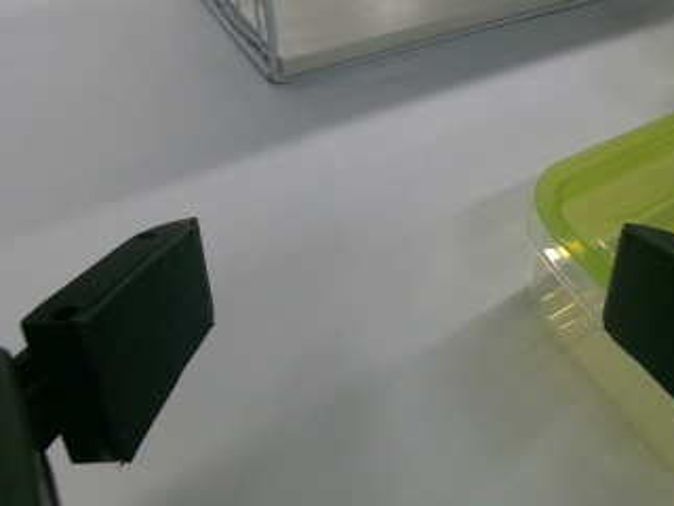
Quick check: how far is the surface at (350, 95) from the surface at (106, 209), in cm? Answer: Best guess: 12.9 centimeters.
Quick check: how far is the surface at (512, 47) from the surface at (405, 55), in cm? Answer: Best guess: 7.1 centimeters.
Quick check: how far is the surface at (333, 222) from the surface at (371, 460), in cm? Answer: Best guess: 9.2 centimeters.
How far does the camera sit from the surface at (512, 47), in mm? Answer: Approximately 275 millimeters.
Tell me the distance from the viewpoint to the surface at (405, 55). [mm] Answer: 265 millimeters, roughly.
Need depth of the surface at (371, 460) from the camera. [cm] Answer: The depth is 13.2 centimeters.
